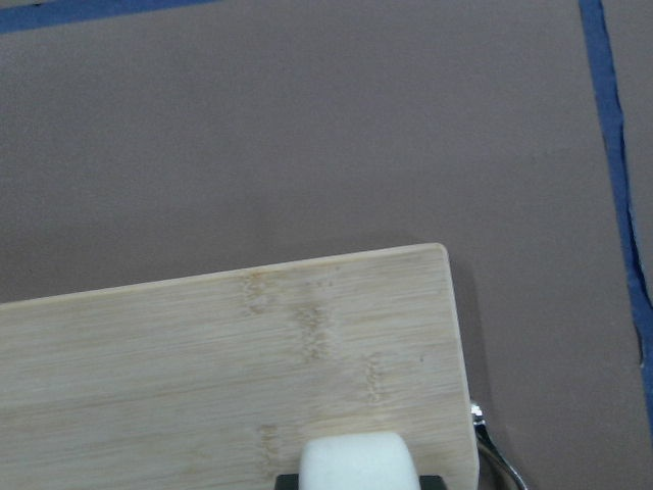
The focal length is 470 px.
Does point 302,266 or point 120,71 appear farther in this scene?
point 120,71

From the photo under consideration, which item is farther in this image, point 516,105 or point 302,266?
point 516,105

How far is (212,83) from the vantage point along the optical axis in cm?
19.0

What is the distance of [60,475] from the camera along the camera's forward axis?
16.5 centimetres

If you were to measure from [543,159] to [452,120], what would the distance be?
1.57 inches

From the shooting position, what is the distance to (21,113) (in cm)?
18.8

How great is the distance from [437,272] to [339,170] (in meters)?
0.06

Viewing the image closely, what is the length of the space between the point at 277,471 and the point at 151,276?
8.7cm

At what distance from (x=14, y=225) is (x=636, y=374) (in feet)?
0.83

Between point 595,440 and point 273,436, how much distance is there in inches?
5.00

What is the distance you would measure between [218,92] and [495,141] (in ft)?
0.37

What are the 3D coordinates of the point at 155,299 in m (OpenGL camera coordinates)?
(-0.059, -0.018, -0.164)

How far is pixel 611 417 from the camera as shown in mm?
187

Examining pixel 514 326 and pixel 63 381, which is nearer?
pixel 63 381

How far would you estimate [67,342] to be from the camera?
0.16 meters

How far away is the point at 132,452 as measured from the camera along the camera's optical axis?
0.16 meters

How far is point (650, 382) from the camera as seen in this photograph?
0.617ft

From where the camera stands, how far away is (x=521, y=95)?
0.19m

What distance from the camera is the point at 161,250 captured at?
188 millimetres

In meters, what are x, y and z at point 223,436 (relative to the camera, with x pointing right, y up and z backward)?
(-0.035, -0.065, -0.163)

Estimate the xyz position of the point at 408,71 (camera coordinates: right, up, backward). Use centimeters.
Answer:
(3.3, 7.1, -19.1)
